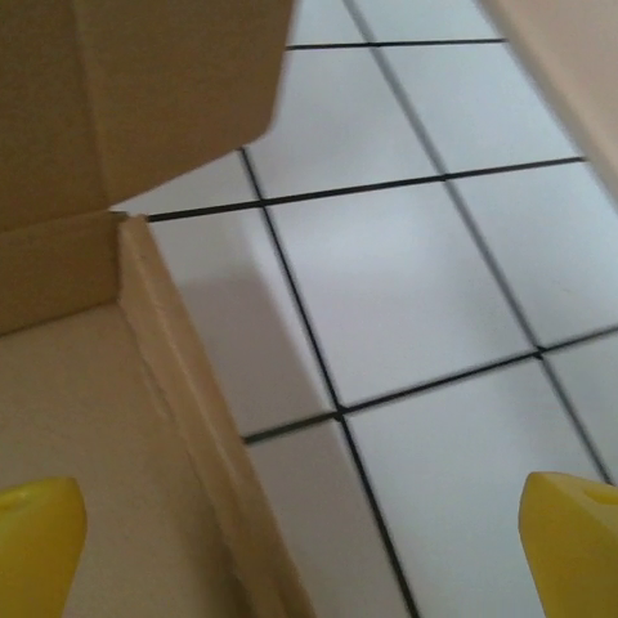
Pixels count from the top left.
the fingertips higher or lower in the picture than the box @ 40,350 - Lower
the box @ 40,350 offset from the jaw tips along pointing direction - 8.7 cm
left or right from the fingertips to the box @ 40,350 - Left
